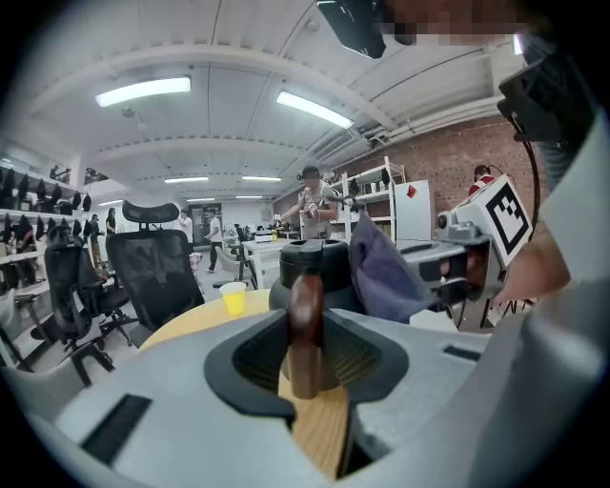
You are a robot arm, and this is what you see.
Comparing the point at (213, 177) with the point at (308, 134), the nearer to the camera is the point at (308, 134).
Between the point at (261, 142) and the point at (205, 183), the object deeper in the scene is the point at (205, 183).
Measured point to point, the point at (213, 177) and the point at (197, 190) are 0.98 m apart.
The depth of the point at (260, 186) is 4.89 m.
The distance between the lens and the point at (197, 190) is 4.56 m.
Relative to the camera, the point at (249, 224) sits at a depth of 5.07 m.
